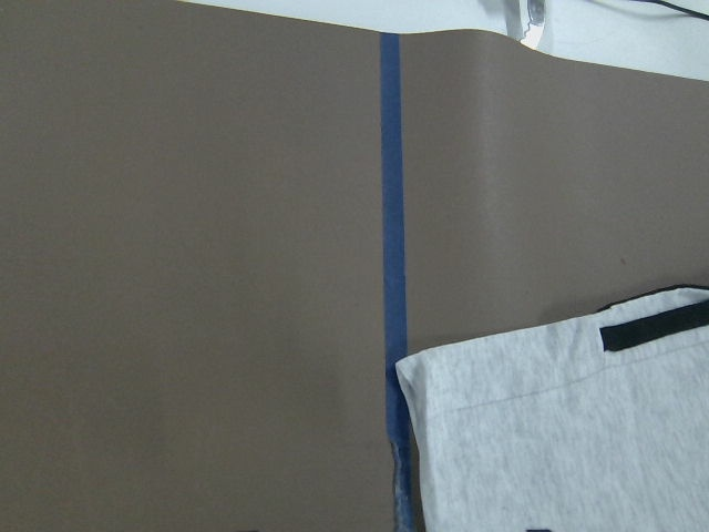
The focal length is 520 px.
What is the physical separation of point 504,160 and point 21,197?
221 mm

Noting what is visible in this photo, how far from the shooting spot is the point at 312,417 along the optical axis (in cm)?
21.2

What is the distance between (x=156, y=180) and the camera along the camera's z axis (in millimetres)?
223

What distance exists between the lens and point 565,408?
0.234m

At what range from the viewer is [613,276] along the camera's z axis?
0.260 meters

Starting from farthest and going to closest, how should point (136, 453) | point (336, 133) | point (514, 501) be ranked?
point (336, 133)
point (514, 501)
point (136, 453)

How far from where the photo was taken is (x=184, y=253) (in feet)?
0.714

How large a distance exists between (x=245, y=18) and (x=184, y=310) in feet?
0.483

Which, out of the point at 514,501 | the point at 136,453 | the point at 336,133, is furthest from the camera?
the point at 336,133

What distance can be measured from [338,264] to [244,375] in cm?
6.3

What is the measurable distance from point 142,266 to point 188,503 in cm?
9.5

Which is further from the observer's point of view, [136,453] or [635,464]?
[635,464]

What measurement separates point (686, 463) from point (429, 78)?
22.5 cm

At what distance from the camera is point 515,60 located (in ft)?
0.915

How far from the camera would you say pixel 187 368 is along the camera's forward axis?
20.7 cm

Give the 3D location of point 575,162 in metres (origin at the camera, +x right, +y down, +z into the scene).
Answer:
(0.117, -0.056, 0.273)

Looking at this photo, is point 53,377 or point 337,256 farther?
point 337,256

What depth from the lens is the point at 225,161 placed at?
0.232 meters

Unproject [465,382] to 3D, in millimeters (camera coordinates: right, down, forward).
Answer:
(49, 50, 226)

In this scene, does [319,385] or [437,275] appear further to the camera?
[437,275]

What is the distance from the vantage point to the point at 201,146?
23.1cm

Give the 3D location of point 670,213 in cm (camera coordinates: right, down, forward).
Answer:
(17.1, -3.0, 27.8)

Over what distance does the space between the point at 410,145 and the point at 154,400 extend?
0.163 meters
